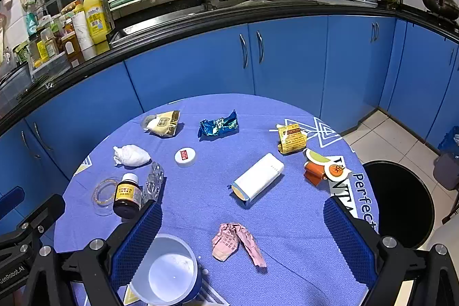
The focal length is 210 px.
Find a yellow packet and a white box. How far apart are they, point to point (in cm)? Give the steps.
Yellow packet: pixel (291, 138), depth ≈ 34.8 cm
White box: pixel (259, 178), depth ≈ 29.3 cm
Difference in the image plane ≈ 8.2 cm
Depth difference = 34.8 − 29.3 = 5.5 cm
Distance = √(difference in the image plane² + depth difference²) = √(8.2² + 5.5²) = 9.9 cm
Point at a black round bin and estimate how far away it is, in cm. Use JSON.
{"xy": [400, 202], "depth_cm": 39.4}
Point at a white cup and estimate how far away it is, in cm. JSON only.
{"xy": [170, 271], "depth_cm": 21.8}
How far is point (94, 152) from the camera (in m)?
0.41
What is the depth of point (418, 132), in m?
1.08
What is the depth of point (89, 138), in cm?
51.4
